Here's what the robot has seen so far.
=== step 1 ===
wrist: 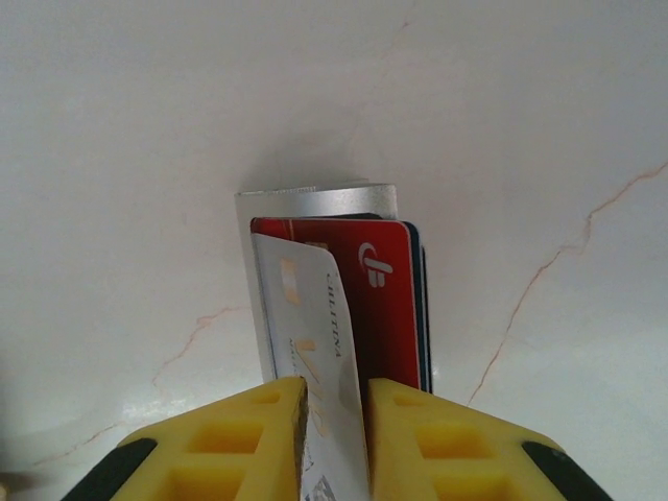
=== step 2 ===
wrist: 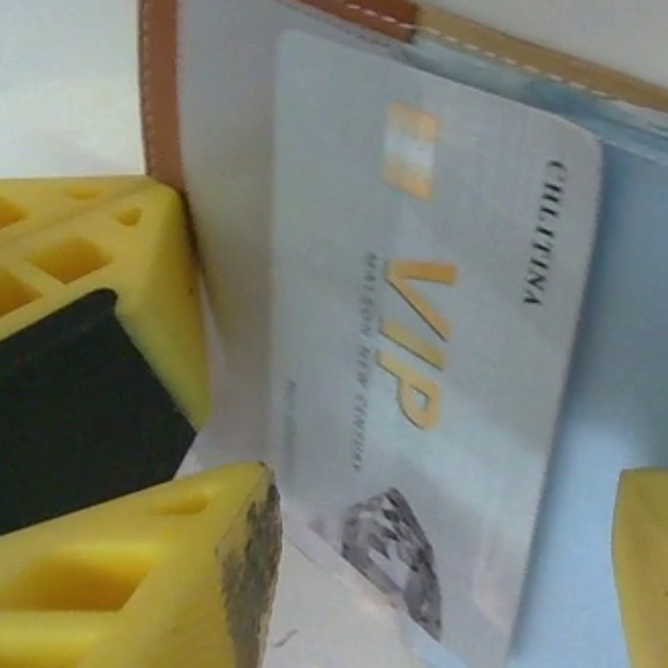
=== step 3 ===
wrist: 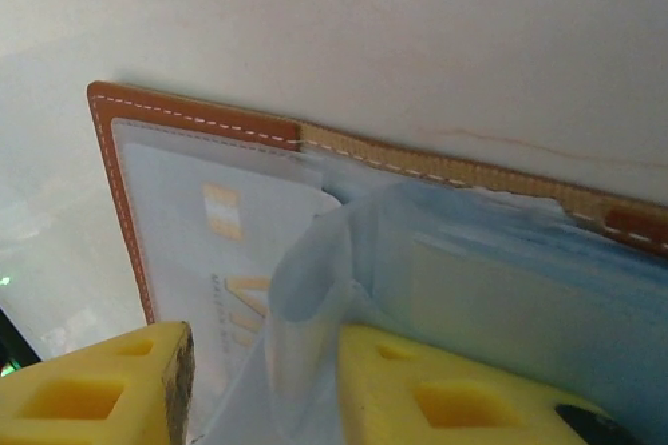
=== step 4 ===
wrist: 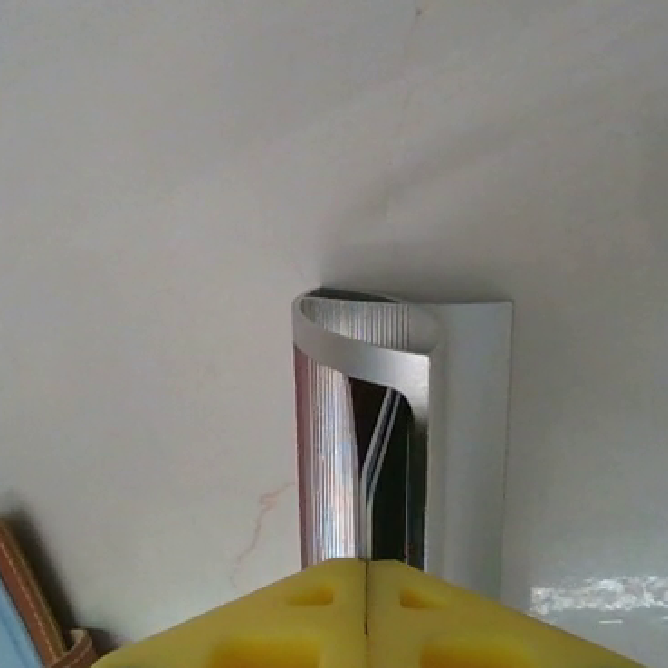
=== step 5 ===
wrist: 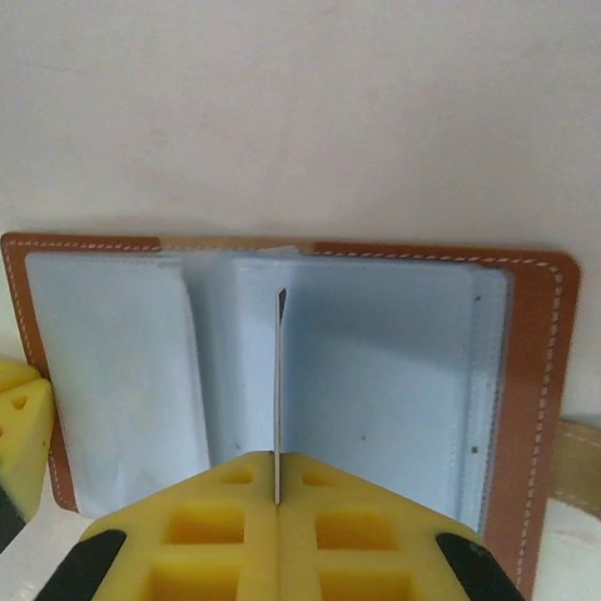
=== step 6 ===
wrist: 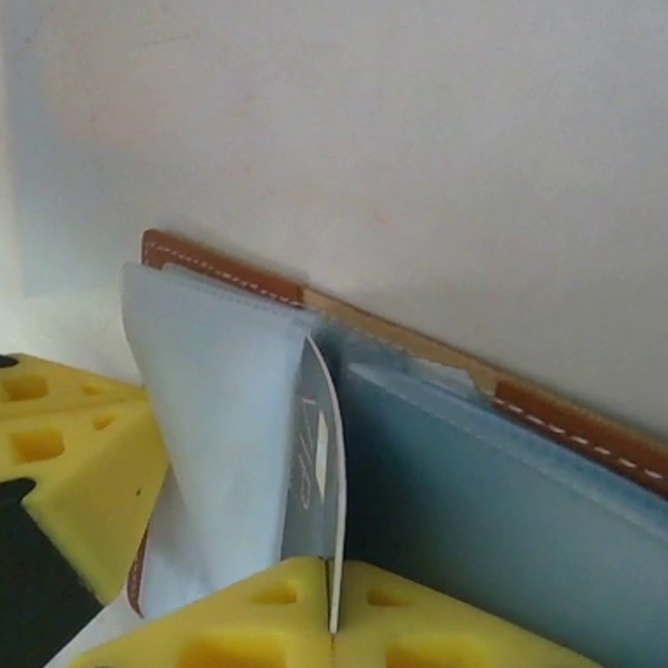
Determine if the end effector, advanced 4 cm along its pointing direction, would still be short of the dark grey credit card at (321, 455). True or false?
false
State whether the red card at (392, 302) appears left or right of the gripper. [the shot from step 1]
right
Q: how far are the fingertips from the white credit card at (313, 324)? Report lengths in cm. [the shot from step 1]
1.8
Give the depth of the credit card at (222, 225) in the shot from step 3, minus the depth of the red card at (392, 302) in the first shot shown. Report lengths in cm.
2.1
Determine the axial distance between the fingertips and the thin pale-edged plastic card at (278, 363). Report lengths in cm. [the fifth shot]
3.7
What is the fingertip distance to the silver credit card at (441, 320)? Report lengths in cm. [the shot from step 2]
3.1
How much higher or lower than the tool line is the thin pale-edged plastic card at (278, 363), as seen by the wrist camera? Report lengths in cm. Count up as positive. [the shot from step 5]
+0.1
